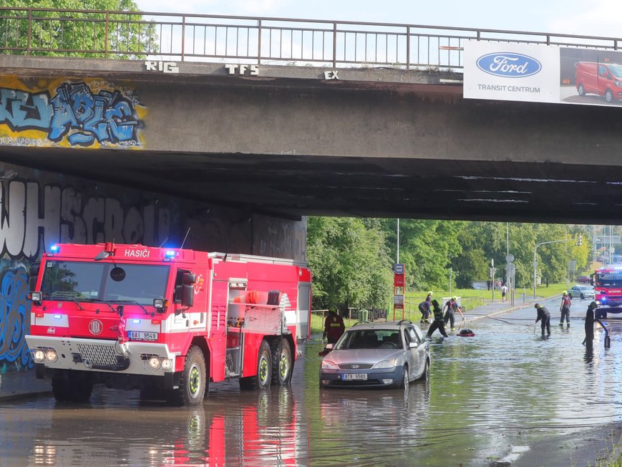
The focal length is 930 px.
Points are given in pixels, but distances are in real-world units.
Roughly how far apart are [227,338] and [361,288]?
3290 centimetres

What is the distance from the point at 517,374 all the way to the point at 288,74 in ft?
32.6

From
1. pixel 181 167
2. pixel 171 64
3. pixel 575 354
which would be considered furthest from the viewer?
pixel 575 354

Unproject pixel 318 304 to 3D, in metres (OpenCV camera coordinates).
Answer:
(0.46, 4.11, 53.72)

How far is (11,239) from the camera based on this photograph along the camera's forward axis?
20.3 metres

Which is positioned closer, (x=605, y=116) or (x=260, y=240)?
(x=605, y=116)

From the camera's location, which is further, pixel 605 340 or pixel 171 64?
pixel 605 340

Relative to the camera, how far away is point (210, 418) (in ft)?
47.9

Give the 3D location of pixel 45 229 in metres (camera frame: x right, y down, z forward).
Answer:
(-6.14, -0.09, 21.54)

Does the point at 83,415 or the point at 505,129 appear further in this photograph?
the point at 505,129

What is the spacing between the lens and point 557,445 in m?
12.1

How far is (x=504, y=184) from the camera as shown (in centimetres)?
2597

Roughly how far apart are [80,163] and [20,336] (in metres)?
4.17

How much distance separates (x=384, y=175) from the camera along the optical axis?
77.4 feet

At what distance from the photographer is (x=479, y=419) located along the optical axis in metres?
15.0

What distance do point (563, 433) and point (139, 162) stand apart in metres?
12.0

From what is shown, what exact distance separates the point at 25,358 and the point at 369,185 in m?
11.1

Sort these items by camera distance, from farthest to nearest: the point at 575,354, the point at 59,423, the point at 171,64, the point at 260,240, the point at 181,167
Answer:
1. the point at 260,240
2. the point at 575,354
3. the point at 181,167
4. the point at 171,64
5. the point at 59,423

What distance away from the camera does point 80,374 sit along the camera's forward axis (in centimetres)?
1603

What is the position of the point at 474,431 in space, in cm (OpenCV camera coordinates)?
(238, 289, 1355)

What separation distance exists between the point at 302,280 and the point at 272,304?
2640 mm

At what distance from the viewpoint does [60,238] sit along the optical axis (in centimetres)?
2223

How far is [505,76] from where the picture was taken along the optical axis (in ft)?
60.8
